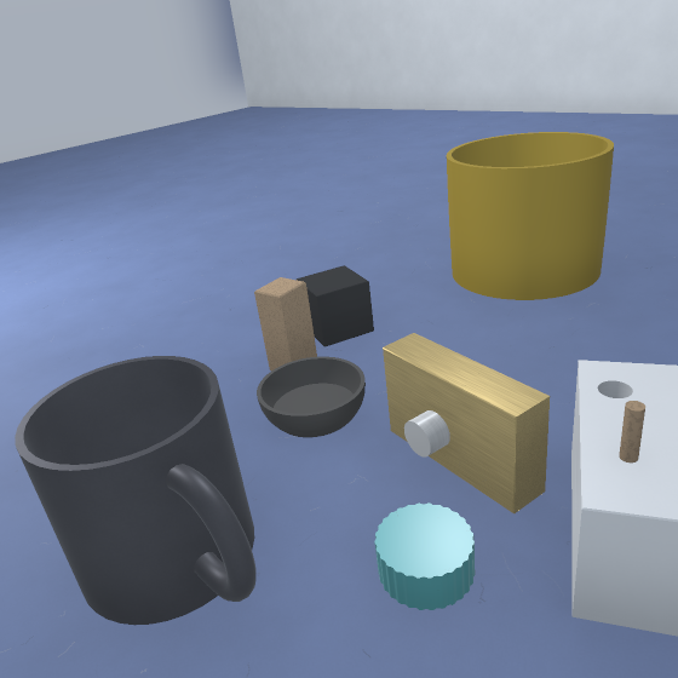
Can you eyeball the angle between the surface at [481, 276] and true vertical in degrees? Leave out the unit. 1
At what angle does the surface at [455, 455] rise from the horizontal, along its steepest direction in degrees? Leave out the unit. 90
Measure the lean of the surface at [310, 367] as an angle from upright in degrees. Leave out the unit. 9
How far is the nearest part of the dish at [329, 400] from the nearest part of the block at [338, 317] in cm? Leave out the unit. 5
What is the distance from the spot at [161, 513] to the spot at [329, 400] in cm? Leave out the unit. 15
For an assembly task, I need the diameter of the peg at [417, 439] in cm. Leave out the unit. 2
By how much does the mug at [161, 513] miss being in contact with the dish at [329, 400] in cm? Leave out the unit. 5
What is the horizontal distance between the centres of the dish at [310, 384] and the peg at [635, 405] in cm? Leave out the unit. 17
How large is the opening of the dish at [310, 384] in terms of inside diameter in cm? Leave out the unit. 6
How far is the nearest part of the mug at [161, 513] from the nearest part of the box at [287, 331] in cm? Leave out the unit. 11
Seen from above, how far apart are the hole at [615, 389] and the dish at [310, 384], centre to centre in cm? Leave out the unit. 16
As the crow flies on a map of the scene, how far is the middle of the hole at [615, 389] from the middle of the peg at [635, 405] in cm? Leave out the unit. 4
